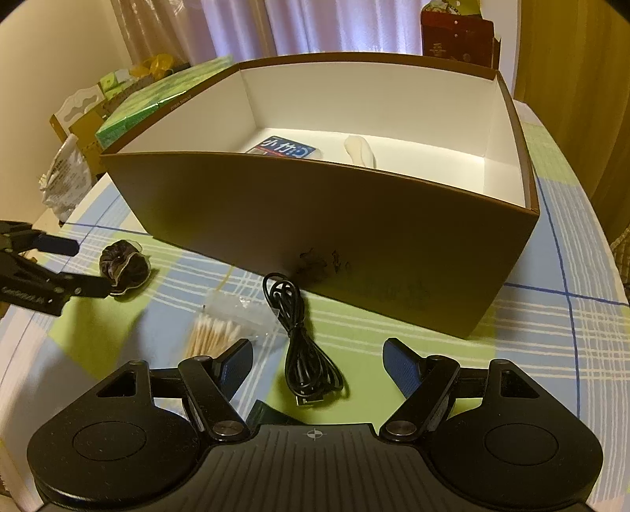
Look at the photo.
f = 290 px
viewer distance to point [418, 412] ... 0.06 m.
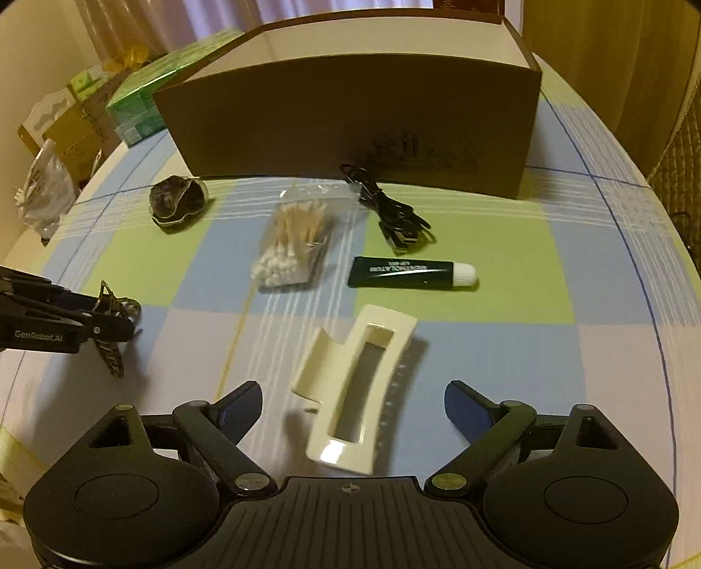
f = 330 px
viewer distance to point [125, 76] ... 0.94 m.
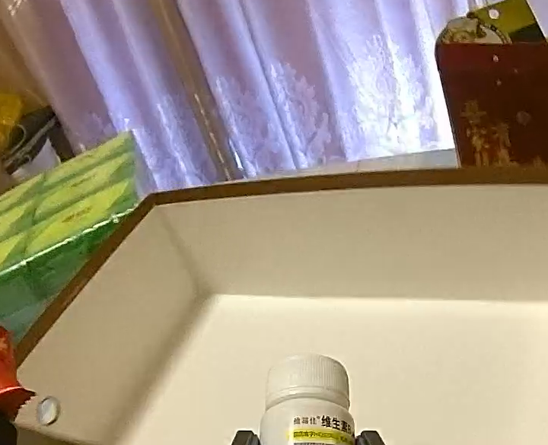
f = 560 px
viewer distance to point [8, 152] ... 1.48 m.
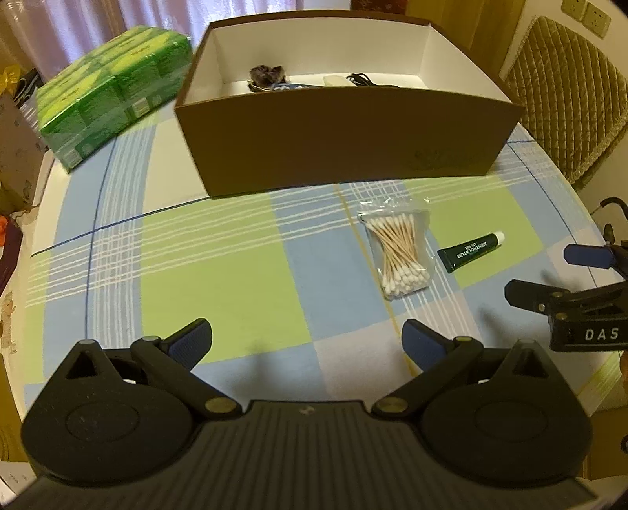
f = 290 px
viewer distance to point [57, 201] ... 0.30 m.
